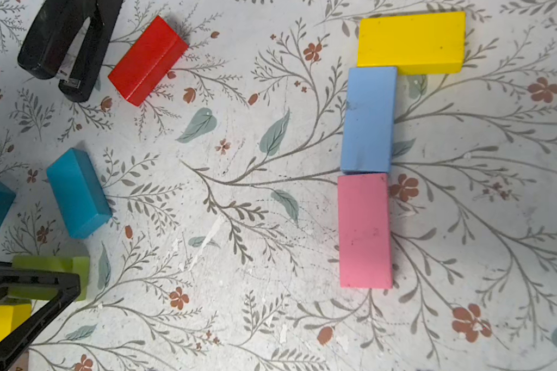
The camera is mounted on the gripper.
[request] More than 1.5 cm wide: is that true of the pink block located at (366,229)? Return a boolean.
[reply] true
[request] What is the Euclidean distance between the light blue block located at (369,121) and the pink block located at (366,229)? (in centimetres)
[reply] 6.0 cm
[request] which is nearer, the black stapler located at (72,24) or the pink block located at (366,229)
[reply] the pink block
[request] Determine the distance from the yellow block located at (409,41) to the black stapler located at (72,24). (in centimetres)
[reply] 24.6 cm
